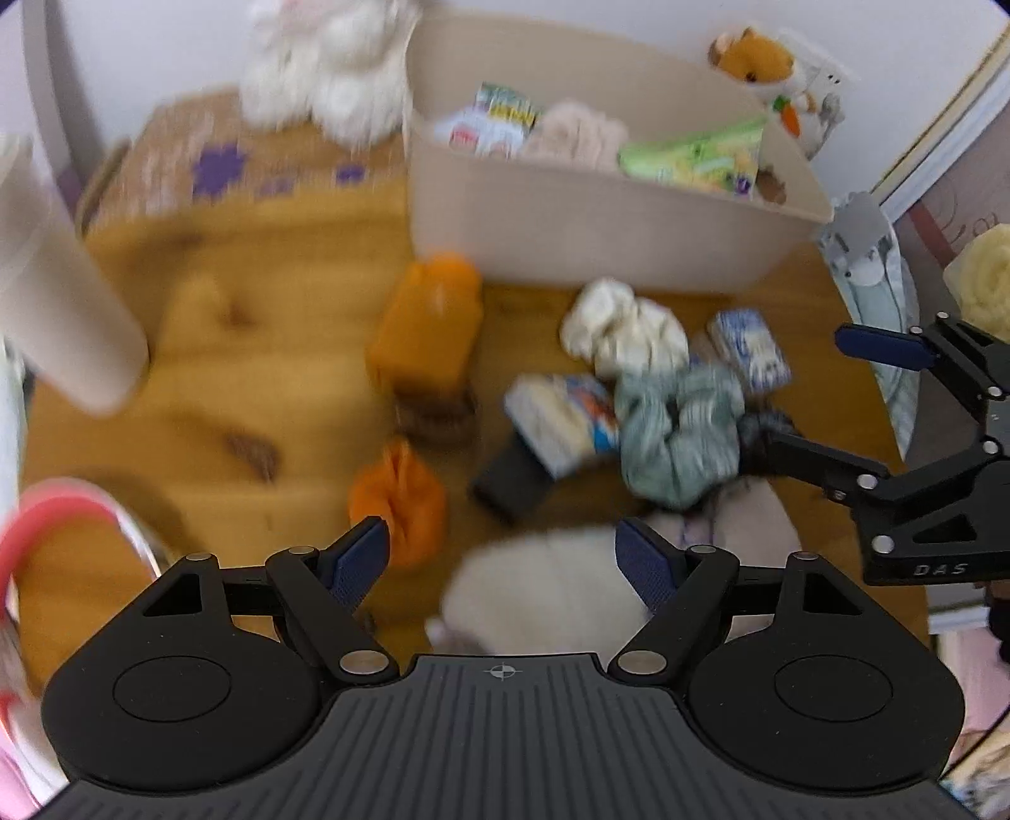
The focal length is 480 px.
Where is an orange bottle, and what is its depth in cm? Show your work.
Pixel: (418, 351)
Opposite edges: (383, 314), (476, 336)
Span in pixels = sqrt((476 - 383)**2 + (336 - 314)**2) = 96 px
Physical span ~ 5.2 cm
Depth = focal length * physical span / span in pixels = 480 * 5.2 / 96 = 26.0 cm
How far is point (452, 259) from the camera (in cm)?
27.2
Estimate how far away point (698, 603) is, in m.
0.074
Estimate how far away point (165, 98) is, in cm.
32.1
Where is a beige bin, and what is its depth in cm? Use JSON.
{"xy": [524, 220], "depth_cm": 24.4}
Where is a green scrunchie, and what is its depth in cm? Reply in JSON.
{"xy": [671, 462], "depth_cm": 22.6}
